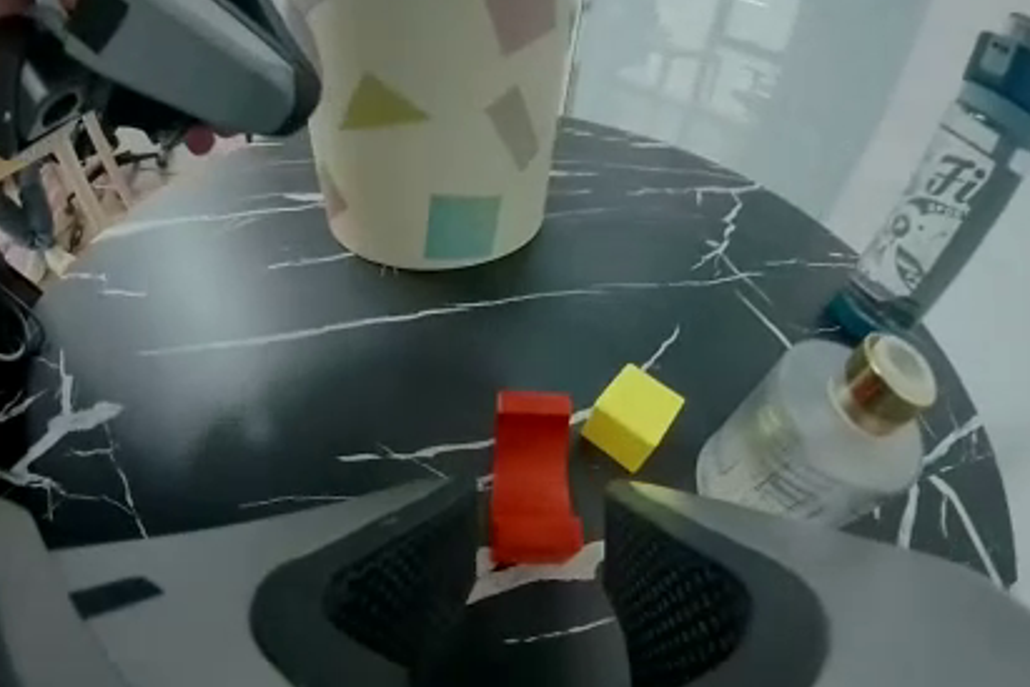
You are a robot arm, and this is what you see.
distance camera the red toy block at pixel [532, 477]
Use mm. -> Roughly 142 millimetres from the viewpoint.
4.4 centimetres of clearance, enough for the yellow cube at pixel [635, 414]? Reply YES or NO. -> YES
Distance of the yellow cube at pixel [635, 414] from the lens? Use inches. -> Roughly 6 inches.
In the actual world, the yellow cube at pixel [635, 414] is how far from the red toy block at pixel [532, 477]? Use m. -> I get 0.05 metres.
